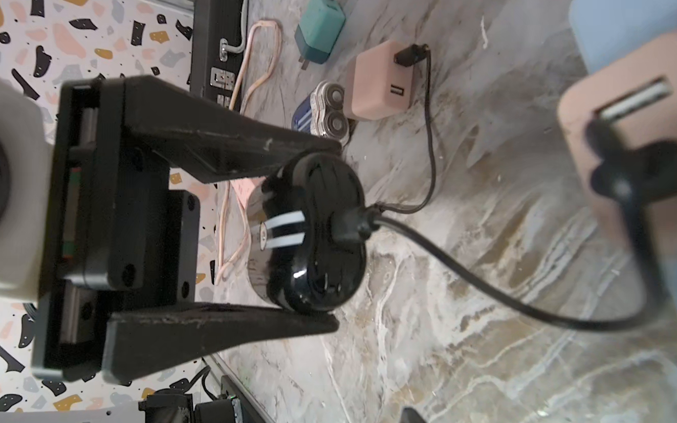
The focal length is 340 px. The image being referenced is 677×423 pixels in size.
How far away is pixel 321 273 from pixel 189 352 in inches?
1.93

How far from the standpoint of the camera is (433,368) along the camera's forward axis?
0.696ft

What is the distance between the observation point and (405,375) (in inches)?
9.05

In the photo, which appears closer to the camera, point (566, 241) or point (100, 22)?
point (566, 241)

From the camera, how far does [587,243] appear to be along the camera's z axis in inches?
6.11

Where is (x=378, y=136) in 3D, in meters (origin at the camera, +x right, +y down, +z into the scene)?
(0.028, -0.053, 0.273)

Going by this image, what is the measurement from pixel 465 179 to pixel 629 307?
0.290 ft

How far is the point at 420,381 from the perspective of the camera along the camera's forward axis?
0.22 m

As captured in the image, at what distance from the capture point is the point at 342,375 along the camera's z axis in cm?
28.7

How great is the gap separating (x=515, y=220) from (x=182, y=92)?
159 millimetres

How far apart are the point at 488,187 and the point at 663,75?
0.11 m

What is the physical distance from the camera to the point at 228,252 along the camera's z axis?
0.61 m

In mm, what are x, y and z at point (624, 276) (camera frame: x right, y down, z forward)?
(105, 23, 145)

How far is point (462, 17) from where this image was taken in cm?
21.7

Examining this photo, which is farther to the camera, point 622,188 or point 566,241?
point 566,241

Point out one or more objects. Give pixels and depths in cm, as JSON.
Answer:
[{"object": "blue shaver", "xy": [326, 112], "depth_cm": 29.0}, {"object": "teal charger", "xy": [319, 37], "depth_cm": 32.7}]

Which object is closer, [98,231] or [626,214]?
[626,214]

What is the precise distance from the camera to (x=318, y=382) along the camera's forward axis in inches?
12.58
